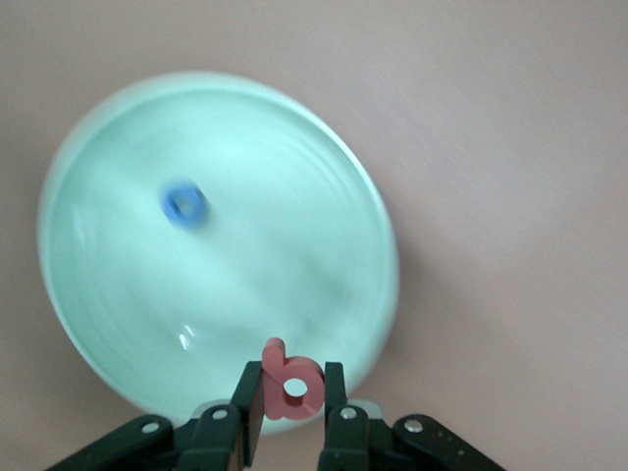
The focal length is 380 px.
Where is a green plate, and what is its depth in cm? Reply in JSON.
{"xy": [325, 176], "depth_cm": 21.2}
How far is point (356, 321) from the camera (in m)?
0.220
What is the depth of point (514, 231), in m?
0.214
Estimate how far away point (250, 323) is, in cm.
23.6
